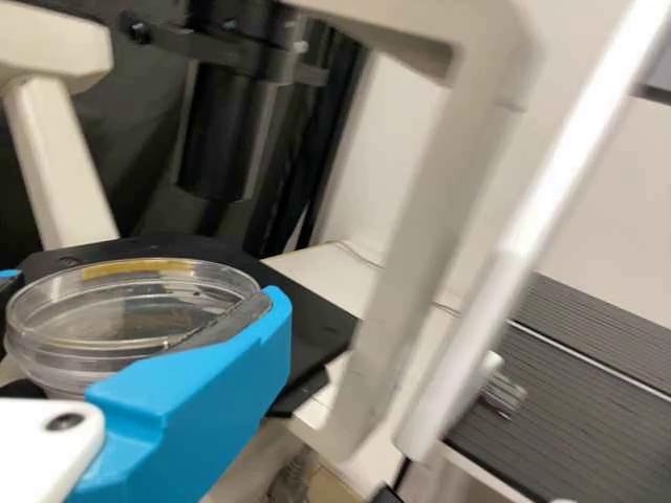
When point x=531, y=298 and point x=635, y=39 are compared by camera distance, the farther is point x=531, y=298.
Checking point x=489, y=435 against point x=657, y=43, the farther from the camera turns out to be point x=489, y=435.
From point x=489, y=435 to point x=531, y=298 it is 0.312 m.
The camera depth at point x=569, y=194 is 0.246 m.
